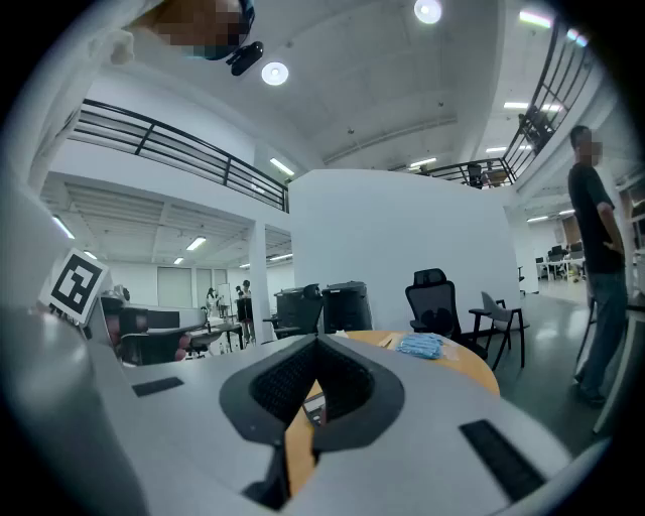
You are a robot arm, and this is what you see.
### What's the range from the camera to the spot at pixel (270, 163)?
Estimated at 383.3 centimetres.

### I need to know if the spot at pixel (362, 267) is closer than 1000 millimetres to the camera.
No

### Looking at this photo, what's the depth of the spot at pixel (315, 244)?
Close to 286.1 centimetres.

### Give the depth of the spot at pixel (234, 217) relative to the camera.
Maybe 237.3 centimetres.

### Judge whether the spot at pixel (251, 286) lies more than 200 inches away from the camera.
No

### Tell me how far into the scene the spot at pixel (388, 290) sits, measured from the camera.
Approximately 211.9 centimetres.

